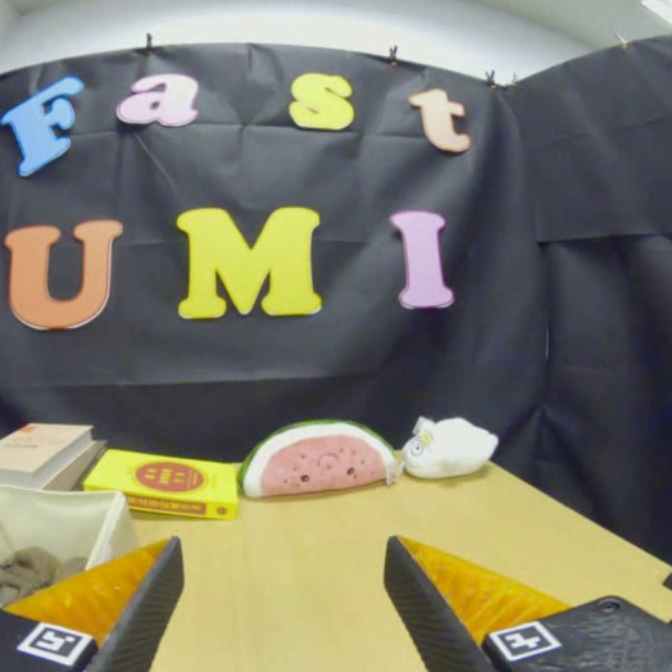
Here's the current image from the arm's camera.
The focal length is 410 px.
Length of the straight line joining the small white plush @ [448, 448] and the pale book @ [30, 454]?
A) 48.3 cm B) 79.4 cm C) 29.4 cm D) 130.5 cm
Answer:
B
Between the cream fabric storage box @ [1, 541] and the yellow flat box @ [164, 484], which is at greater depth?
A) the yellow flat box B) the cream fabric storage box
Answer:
A
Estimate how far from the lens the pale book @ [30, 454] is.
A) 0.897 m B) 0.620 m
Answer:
B
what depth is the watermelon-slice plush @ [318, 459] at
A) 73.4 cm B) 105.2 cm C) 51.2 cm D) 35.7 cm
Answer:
A
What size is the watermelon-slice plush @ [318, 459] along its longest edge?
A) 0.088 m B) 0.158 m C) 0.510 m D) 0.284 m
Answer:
D
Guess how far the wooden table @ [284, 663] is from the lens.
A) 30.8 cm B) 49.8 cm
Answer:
A
